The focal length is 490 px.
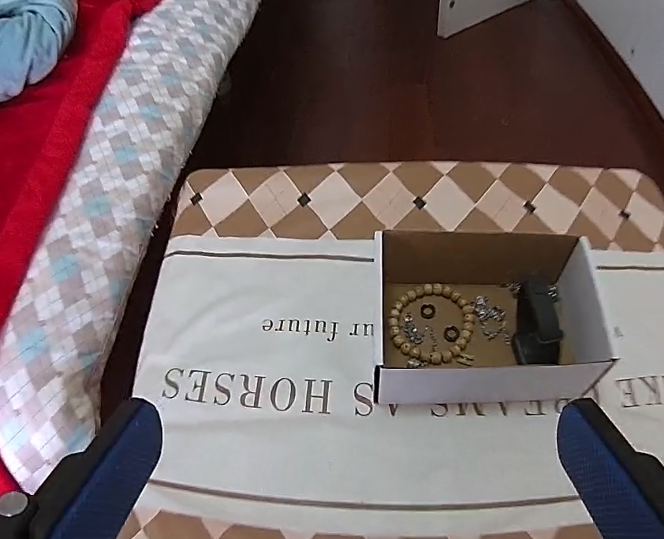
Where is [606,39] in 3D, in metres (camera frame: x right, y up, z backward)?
(1.046, 0.889, -1.490)

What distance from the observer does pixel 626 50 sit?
4.449 feet

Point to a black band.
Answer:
(539, 328)

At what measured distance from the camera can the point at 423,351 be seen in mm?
390

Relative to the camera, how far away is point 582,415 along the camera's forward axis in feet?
0.312

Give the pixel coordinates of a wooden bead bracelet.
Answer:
[430,325]

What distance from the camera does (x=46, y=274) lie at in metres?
0.433

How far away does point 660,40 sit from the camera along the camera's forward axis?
1.127 meters

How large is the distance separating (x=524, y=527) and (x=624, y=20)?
173.2 cm

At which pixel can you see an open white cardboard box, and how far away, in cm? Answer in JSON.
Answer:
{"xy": [500, 392], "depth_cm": 34.7}

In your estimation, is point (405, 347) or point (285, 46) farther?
point (285, 46)

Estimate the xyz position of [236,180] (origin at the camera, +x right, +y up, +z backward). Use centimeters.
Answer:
(-10.7, 10.0, -52.9)

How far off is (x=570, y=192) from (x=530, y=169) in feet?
0.182

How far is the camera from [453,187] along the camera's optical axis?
1.662ft

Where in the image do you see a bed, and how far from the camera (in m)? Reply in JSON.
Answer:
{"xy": [54, 167], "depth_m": 0.500}

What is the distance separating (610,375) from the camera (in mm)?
368

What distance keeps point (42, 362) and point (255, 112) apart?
3.632 feet

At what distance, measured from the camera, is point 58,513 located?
67 mm

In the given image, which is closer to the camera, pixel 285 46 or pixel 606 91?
pixel 606 91

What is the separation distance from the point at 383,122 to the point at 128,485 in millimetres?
1298

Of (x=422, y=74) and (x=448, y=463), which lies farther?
(x=422, y=74)
